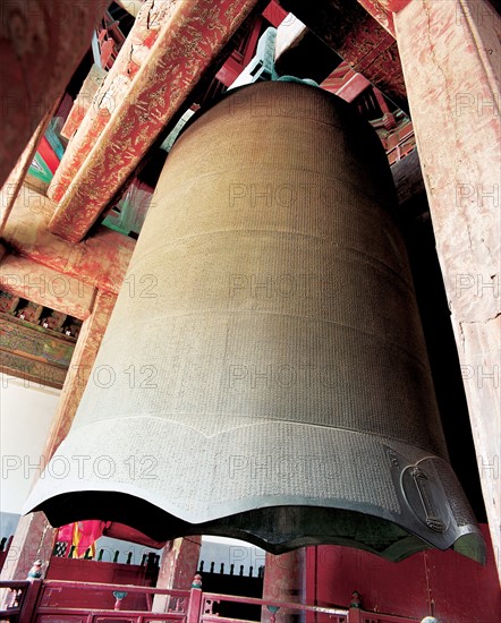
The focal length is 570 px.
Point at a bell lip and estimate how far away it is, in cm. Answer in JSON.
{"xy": [218, 526], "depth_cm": 419.3}
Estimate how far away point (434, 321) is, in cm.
525.9
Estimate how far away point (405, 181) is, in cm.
569.4
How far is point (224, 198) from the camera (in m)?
4.126
